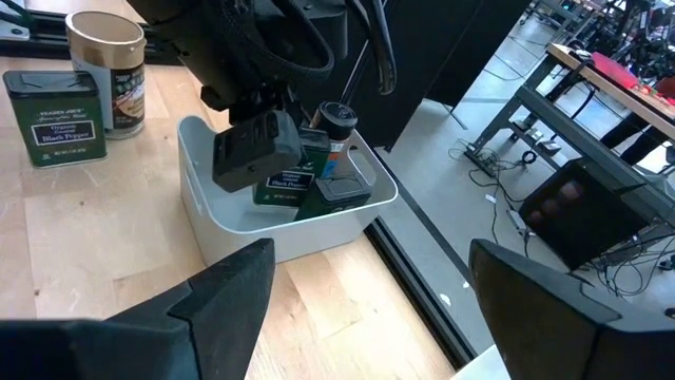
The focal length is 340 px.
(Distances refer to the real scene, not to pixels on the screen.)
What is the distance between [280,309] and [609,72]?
2.507m

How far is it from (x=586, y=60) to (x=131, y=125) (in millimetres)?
2522

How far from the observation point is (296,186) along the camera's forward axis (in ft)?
1.100

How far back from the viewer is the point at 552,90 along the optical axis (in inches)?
100.18

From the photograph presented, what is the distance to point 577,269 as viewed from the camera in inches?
79.13

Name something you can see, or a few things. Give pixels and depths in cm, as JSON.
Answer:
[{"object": "bin", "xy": [220, 228], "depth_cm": 25.1}]

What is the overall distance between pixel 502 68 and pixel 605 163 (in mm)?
2807

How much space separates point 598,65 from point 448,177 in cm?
109.1

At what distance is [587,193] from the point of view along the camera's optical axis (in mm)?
1896

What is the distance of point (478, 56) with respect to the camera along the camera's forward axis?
8.290 ft

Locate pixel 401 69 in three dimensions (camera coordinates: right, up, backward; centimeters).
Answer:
(28.2, 57.0, -158.6)

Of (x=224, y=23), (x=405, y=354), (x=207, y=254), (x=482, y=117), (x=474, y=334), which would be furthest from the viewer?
(x=482, y=117)

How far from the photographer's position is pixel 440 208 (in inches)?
75.93

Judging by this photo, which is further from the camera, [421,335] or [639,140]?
[639,140]

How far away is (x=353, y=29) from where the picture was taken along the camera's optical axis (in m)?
1.307

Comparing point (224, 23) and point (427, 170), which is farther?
point (427, 170)

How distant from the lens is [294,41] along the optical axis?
223 mm

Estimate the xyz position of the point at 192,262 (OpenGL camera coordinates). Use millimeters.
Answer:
(-133, -63, -307)
